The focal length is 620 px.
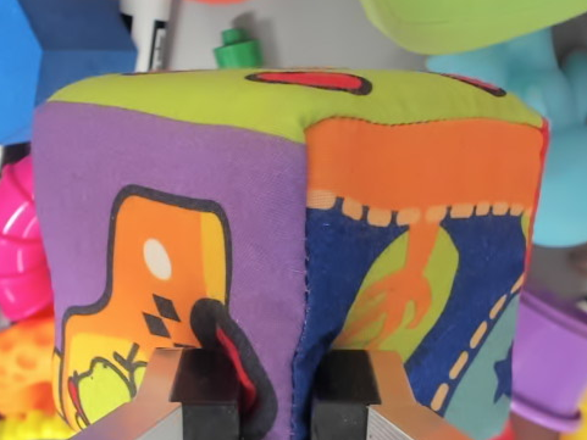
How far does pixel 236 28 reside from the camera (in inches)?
9.16

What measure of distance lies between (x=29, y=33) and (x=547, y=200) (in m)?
0.18

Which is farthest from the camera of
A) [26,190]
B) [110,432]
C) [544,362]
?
[544,362]

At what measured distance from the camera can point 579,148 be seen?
0.704ft

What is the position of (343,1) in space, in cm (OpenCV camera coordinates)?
(1.9, -8.3, 23.5)

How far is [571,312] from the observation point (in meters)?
0.25

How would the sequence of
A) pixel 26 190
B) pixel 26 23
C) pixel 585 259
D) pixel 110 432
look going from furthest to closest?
pixel 585 259, pixel 26 190, pixel 26 23, pixel 110 432

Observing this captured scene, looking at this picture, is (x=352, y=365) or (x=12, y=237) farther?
(x=12, y=237)

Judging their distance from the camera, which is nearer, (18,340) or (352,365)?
(352,365)

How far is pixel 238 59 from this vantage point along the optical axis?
0.23m

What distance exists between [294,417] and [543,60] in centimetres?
16.8

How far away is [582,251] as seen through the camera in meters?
0.27

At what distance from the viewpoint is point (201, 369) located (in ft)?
0.33

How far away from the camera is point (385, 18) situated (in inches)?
6.78

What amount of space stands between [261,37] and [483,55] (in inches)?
3.31

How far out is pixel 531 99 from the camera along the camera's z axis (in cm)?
21.1

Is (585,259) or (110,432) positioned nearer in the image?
(110,432)

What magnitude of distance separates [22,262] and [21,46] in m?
0.08

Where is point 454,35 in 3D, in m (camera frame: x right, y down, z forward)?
(0.043, -0.050, 0.167)

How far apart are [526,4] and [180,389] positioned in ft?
0.42

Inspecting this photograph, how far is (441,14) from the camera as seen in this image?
6.40 inches

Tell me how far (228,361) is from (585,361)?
18.2 cm

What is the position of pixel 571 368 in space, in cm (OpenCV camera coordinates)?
(10.4, 5.6, 23.8)
